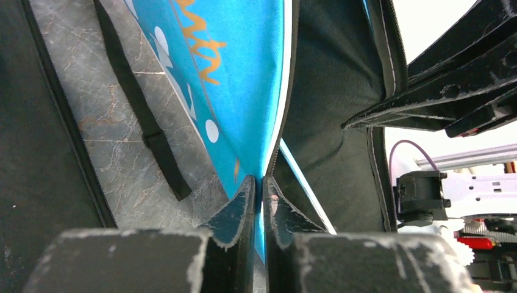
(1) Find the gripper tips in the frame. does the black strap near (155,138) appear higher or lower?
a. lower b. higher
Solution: b
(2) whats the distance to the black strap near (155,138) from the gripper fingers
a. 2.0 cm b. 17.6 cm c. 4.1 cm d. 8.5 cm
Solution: b
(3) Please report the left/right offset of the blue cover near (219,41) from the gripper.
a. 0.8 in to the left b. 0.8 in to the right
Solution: a
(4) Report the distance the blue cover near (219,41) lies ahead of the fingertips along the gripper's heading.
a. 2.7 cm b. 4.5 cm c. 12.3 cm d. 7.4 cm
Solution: b
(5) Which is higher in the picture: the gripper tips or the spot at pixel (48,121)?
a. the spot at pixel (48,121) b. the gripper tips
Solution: a
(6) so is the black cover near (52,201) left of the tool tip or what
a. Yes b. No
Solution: a
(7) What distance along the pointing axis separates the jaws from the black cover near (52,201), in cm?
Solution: 1.8 cm
